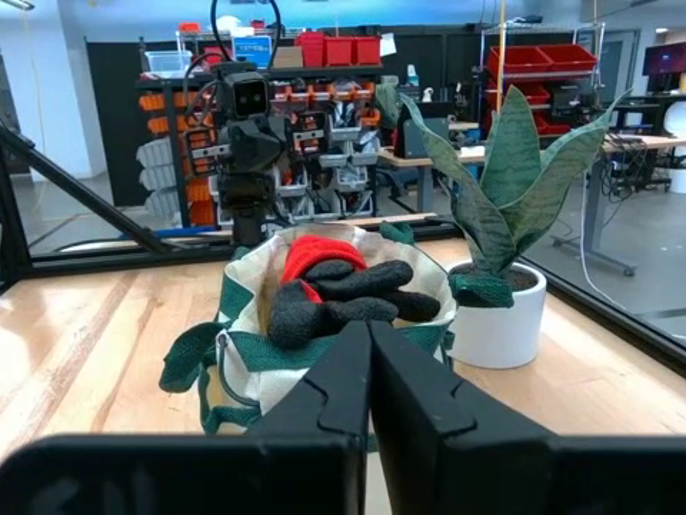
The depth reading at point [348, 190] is 2.42 metres.
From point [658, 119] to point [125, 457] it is 5.68 metres.
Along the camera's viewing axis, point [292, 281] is 0.26 metres out.
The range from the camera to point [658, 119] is 4.63 metres.
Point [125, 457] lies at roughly 0.03 metres from the camera.
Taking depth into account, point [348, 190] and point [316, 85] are 0.55 metres apart.
